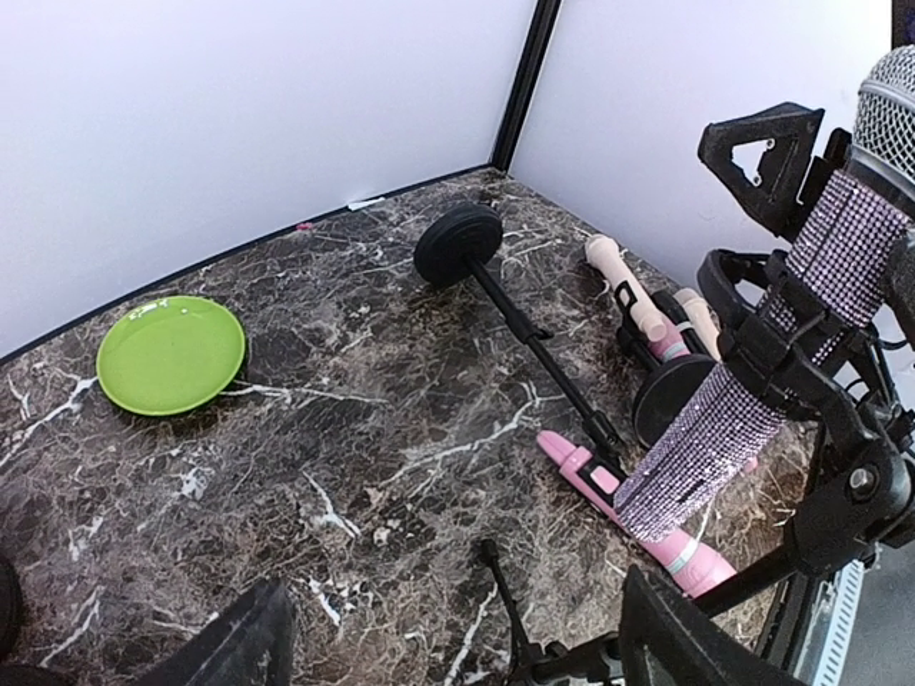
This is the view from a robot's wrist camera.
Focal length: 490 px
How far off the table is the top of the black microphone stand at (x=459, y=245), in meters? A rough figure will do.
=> 0.11 meters
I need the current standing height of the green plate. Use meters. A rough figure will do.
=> 0.02 meters
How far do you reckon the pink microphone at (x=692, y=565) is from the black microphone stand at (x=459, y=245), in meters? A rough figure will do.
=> 0.40 meters
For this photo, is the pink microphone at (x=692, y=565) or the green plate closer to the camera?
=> the pink microphone
